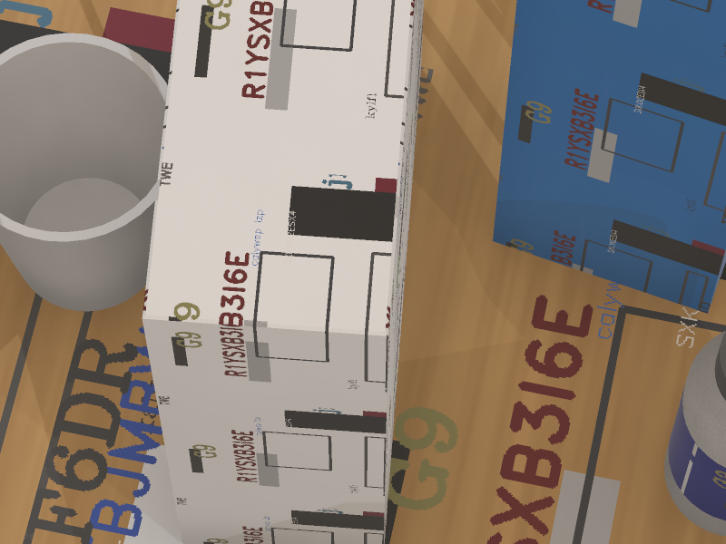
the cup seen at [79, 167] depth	996 millimeters
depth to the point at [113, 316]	988 millimeters
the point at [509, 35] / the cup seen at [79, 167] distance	148 millimeters
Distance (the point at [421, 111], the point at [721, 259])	122 millimeters
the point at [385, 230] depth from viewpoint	792 millimeters
